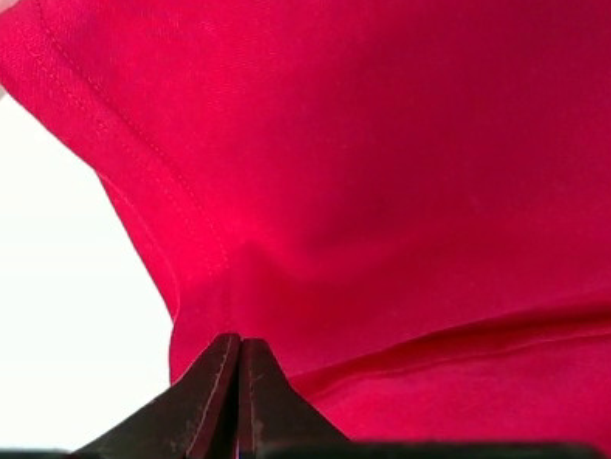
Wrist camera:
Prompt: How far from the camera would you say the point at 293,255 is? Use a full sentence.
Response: Seen from the camera, the point at 293,255 lies at a depth of 17.8 cm.

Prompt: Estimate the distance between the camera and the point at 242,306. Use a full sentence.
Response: Judging by eye, the point at 242,306 is 18.5 cm from the camera.

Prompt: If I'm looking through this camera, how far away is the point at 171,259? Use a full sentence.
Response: Looking through the camera, the point at 171,259 is about 18.5 cm away.

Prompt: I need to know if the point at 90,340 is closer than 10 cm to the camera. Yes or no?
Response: no

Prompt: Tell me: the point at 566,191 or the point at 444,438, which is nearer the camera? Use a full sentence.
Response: Between the point at 444,438 and the point at 566,191, the nearer to the camera turns out to be the point at 566,191.

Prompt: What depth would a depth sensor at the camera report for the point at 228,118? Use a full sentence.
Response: The camera's distance to the point at 228,118 comes out to 16.0 cm.

